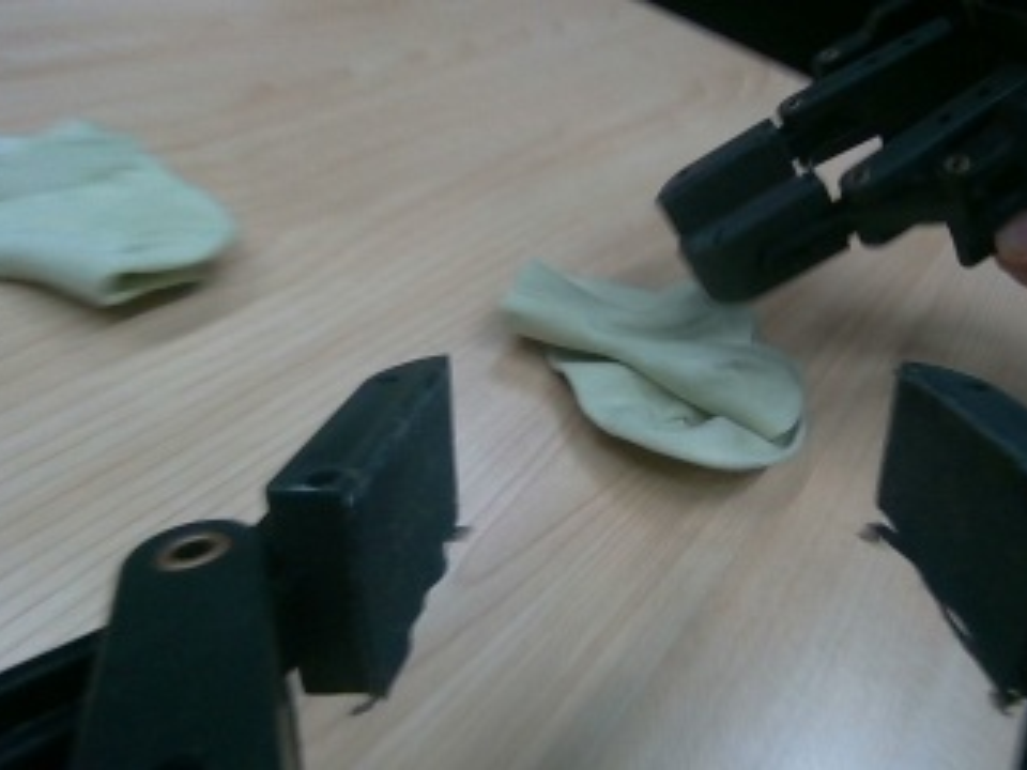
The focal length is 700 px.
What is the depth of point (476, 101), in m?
0.324
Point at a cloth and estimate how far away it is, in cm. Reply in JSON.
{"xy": [685, 386], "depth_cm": 19.8}
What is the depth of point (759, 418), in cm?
19.4
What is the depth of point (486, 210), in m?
0.261
